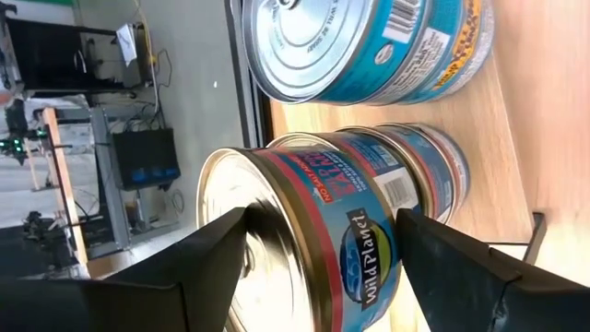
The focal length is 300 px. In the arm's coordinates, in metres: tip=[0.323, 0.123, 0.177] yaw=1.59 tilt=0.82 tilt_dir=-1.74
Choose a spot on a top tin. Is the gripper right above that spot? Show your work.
Top tin: pixel (313, 231)
Spot straight below the gripper: (325, 220)
Error right in the picture ≈ 0.011 m (measured parallel to the ground, though from here the point appears left of the landing spot)
Error up in the picture ≈ 0.005 m (measured parallel to the ground, though from here the point appears below the landing spot)
Picture right, in the arm's axes = (cos(yaw), sin(yaw)) = (cos(1.59), sin(1.59)) = (-0.019, 1.000)
Picture up, in the arm's axes = (-sin(yaw), cos(yaw)) = (-1.000, -0.019)
Move = error right × picture right + error up × picture up = 0.011 × (-0.019, 1.000) + 0.005 × (-1.000, -0.019) = (-0.005, 0.011) m
Goal = tip + move = (0.323, 0.123) + (-0.005, 0.011) = (0.318, 0.134) m
Length of the move = √((-0.005)² + 0.011²) = 0.012 m
Lined up (within 0.02 m)? 0.012 < 0.02, so yes
